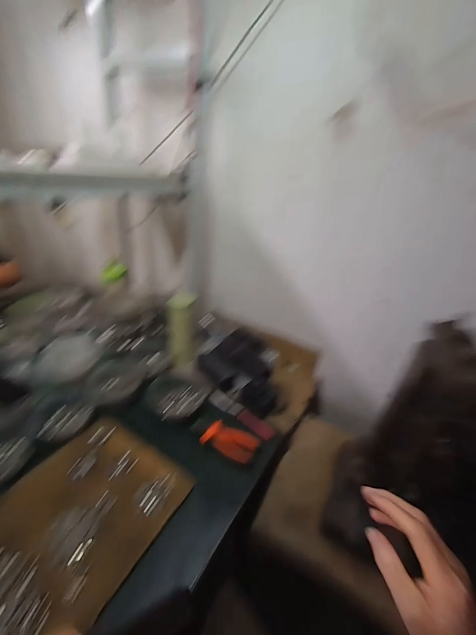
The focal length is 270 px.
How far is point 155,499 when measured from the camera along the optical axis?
0.462 metres

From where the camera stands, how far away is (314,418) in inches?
26.14

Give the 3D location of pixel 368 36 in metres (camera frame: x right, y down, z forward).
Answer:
(0.228, -0.490, 0.465)

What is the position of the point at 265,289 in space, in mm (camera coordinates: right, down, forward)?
(79, -80, 765)

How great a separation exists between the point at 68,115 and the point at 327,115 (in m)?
1.015

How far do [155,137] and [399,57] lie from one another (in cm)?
66.7

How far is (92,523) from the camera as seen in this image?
0.425 metres

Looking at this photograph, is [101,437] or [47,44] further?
[47,44]

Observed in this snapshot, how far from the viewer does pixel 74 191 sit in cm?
116.8

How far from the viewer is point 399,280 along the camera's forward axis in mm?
566

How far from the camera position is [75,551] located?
0.393 metres

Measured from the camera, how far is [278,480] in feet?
1.770

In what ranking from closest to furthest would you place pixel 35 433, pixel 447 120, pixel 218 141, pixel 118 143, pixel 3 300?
pixel 447 120 < pixel 35 433 < pixel 218 141 < pixel 118 143 < pixel 3 300

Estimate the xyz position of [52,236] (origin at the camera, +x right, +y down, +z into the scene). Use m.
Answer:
(-0.908, -0.396, 1.302)

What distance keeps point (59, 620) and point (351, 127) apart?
2.972 ft

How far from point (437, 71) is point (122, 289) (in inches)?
39.12

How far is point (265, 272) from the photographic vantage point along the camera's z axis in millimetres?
751

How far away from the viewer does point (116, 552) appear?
0.397 meters

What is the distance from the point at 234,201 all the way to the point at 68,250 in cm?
101.0

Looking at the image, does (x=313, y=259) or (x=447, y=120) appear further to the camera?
(x=313, y=259)

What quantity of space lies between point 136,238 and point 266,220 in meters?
0.523

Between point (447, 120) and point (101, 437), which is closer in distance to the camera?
point (447, 120)

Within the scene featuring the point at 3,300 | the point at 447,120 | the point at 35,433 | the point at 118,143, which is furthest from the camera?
the point at 3,300
